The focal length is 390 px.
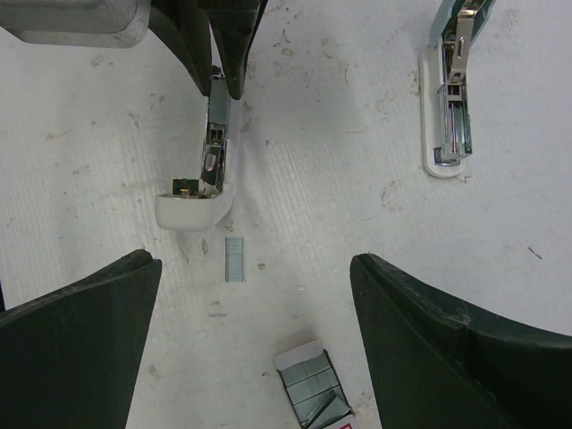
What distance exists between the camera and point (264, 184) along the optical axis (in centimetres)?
29.6

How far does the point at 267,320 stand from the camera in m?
0.283

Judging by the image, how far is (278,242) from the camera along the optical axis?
0.954 feet

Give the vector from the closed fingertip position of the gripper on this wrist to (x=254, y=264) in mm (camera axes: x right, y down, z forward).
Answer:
(-11, 19, 139)

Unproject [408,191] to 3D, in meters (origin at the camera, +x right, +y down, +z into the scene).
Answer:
(0.092, -0.017, 0.300)

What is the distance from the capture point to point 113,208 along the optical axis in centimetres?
28.8

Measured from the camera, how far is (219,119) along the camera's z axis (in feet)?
0.876

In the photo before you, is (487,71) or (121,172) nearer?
(121,172)

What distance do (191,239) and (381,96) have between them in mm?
184

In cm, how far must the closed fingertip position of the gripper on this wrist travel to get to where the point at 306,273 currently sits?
14.5

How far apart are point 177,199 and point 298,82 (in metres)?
0.173

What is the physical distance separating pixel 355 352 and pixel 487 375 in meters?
0.230

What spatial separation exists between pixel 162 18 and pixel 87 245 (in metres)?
0.184

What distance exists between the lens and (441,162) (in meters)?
0.296

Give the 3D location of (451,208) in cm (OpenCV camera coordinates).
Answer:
(12.4, -0.4, 30.0)

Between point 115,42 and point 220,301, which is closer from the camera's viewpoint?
point 115,42

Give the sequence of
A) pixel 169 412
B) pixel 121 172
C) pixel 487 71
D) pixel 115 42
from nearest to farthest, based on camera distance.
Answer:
pixel 115 42
pixel 169 412
pixel 121 172
pixel 487 71

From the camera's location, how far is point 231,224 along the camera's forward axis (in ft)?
0.953

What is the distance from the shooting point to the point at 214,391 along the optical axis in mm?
275

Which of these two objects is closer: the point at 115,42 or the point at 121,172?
the point at 115,42

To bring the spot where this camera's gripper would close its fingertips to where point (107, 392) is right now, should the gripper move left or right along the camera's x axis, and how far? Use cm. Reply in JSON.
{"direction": "left", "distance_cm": 3.5}

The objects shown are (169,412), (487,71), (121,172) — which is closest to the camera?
(169,412)

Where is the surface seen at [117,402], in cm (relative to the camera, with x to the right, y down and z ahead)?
(-4.8, 5.4, 10.7)

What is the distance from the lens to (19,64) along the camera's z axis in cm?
29.9

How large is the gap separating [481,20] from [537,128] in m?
0.100

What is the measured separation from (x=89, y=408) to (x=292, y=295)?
8.05 inches

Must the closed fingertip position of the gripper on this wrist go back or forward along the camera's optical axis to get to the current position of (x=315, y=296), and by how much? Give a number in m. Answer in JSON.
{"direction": "forward", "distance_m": 0.138}
